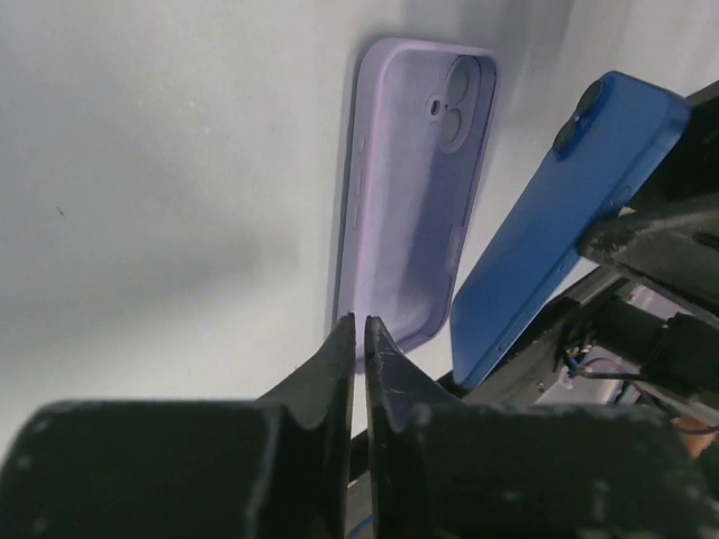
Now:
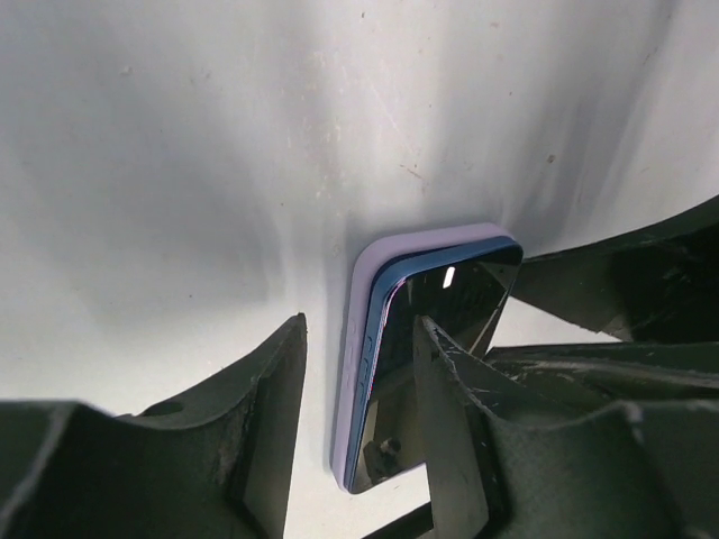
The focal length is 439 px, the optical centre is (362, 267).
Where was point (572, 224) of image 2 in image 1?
[557, 50]
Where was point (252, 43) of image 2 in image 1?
out of view
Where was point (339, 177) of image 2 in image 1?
out of view
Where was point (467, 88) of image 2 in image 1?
out of view
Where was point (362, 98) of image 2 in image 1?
out of view
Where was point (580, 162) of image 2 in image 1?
out of view
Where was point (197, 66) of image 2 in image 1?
out of view
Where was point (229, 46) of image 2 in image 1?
out of view
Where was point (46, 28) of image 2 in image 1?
out of view
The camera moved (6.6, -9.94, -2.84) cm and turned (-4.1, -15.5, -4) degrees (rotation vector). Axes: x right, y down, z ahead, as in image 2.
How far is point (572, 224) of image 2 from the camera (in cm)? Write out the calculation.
In image 1: (557, 50)
Lens distortion: small
Corrected for the turn = (557, 50) rotated by (4.1, 15.5, 4) degrees = (758, -16)
Shift in y = -16 − 224 = -240 px
Pixels from centre = -16 − 267 = -283 px
Depth = (focal length × move down − pixels from centre × move ahead) ÷ shift = (439 × (-9.94) − (-283) × (-2.84)) ÷ (-240) = (-4363.66 − 803.72) ÷ (-240) = -5167.38 ÷ (-240) = 21.5 cm
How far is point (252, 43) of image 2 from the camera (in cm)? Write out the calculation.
In image 1: out of view, so can't triangulate
Depth by eye ≈ 11.0 cm
